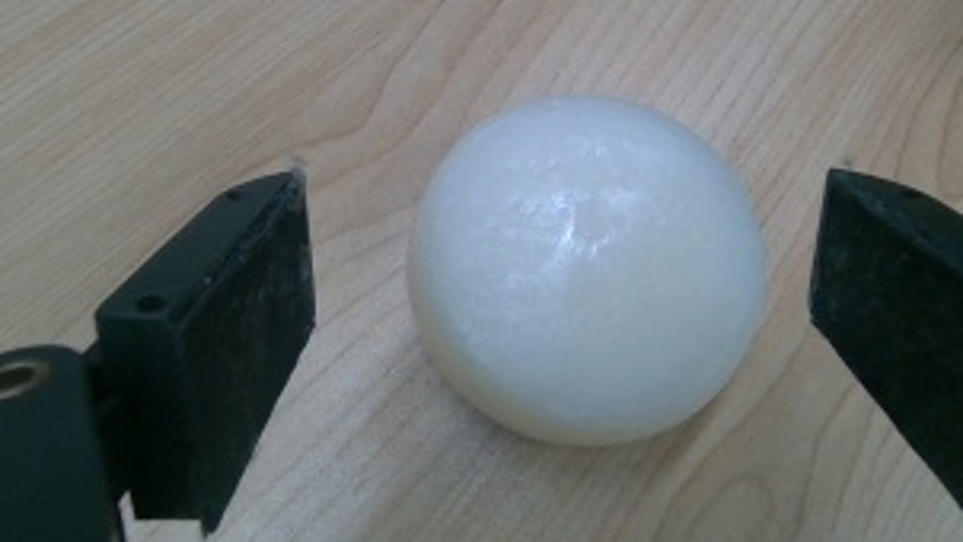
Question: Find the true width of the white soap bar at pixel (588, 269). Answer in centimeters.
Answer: 6.2

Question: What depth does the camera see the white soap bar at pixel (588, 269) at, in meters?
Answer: 0.117

